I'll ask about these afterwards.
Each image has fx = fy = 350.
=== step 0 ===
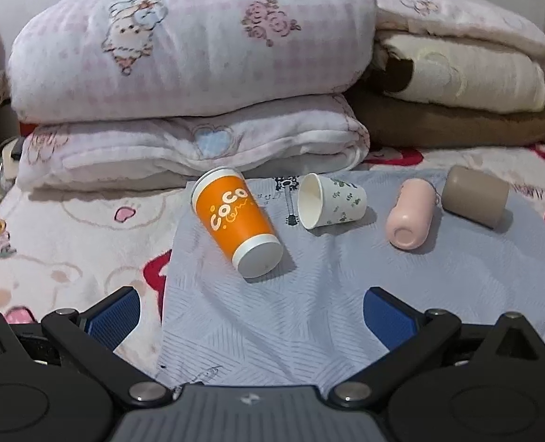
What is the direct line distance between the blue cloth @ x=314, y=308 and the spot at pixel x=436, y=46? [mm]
597 mm.

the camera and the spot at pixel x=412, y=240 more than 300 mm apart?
Yes.

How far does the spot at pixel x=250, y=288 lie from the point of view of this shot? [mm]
408 mm.

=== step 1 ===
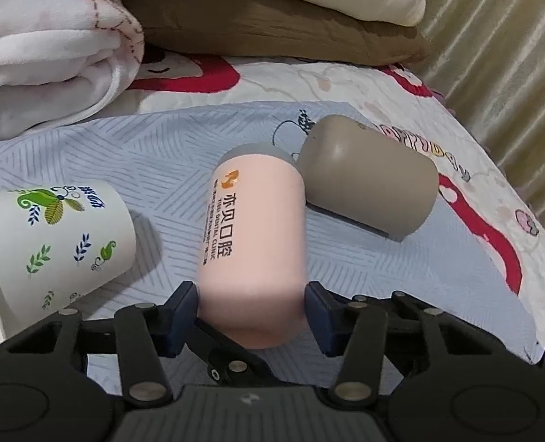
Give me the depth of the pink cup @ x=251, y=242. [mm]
157 mm.

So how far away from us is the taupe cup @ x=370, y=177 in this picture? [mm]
256 mm.

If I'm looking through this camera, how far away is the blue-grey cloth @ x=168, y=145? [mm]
267 mm.

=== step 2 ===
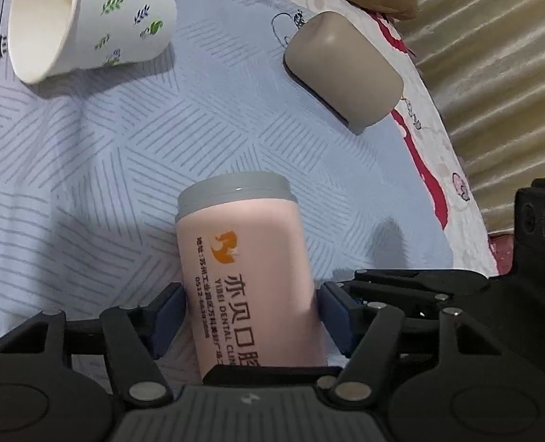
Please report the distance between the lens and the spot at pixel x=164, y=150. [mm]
195 mm.

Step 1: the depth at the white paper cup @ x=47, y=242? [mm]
121 mm.

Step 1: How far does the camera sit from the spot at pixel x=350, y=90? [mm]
520 mm.

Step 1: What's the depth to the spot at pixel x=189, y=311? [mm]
129 mm.

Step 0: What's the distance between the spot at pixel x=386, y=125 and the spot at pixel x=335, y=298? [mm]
449 mm.

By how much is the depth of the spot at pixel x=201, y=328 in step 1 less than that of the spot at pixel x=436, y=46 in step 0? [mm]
479 mm.

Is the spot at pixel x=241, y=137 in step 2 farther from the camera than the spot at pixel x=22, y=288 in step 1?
Yes.

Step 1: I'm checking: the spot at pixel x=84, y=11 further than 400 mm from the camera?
No.

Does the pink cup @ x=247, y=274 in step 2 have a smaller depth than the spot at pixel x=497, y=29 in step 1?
Yes.

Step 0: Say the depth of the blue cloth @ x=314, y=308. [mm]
380 mm.

